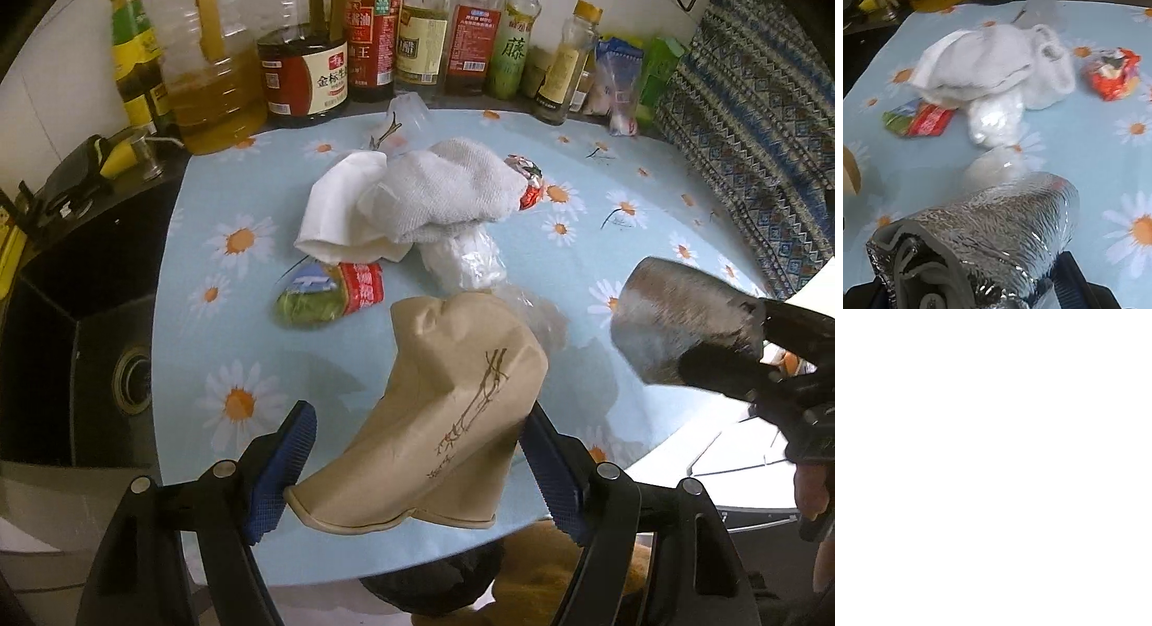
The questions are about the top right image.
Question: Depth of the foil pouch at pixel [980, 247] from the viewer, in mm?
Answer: 95 mm

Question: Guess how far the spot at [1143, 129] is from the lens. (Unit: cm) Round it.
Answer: 24 cm

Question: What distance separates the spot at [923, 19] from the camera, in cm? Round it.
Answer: 45 cm

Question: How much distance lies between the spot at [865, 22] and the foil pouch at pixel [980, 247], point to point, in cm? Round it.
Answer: 58 cm

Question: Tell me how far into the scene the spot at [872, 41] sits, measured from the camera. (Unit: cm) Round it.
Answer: 52 cm

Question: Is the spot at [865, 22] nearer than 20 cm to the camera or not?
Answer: no

